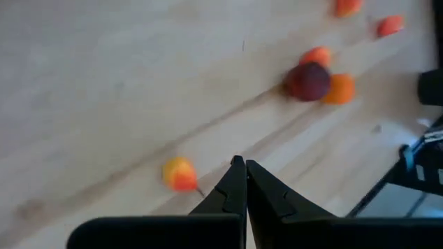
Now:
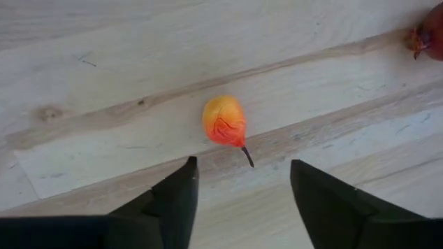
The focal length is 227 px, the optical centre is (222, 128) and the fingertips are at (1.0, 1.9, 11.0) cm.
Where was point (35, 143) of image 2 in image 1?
[21, 237]
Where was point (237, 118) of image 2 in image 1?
[189, 170]
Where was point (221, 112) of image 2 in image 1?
[179, 169]
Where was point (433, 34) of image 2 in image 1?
[291, 89]
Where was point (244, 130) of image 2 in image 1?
[195, 177]
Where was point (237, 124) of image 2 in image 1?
[190, 174]
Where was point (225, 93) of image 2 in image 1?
[176, 154]
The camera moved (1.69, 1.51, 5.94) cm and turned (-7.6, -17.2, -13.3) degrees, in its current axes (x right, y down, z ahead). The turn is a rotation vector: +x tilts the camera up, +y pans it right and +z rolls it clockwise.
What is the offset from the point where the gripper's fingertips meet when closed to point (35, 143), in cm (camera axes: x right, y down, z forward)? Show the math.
Match in image 1: (21, 237)
Lens distortion: small
With the camera's turn undone = (21, 237) rotated by (7.6, 17.2, 13.3) degrees = (112, 155)
Disparity in x = 112 − 35 = 77 px
Pixels from centre = 112 − 222 = -110 px
Depth = (focal length × move right − pixels from centre × move ahead) / disparity = (227 × 1.69 − (-110) × 5.94) / 77 = (383.63 − (-653.4)) / 77 = 1037.03 / 77 = 13.5 cm
Right of the camera ≈ -11.3 cm
Down from the camera ≈ 0.9 cm
Offset = (right, down, depth) − fingertips = (-11.3, 0.9, 13.5) − (1.0, 1.9, 11.0) = (-12.3, -1.0, 2.5) cm
Between the fingers? no
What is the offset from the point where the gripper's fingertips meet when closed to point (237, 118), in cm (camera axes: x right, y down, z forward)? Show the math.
Match in image 1: (189, 170)
Lens distortion: small
With the camera's turn undone = (189, 170) rotated by (7.6, 17.2, 13.3) degrees = (252, 139)
Disparity in y = 139 − 118 = 21 px
Pixels from centre = 139 − 128 = 11 px
Depth = (focal length × move down − pixels from centre × move ahead) / disparity = (227 × 1.51 − 11 × 5.94) / 21 = (342.77 − 65.34) / 21 = 277.43 / 21 = 13.2 cm
Right of the camera = (x − centre x) × depth / focal length = (237 − 222) × 13.2 / 227 = 0.9 cm
Down from the camera = (y − centre y) × depth / focal length = (118 − 128) × 13.2 / 227 = -0.6 cm
Offset = (right, down, depth) − fingertips = (0.9, -0.6, 13.2) − (1.0, 1.9, 11.0) = (-0.1, -2.5, 2.2) cm
Between the fingers? no
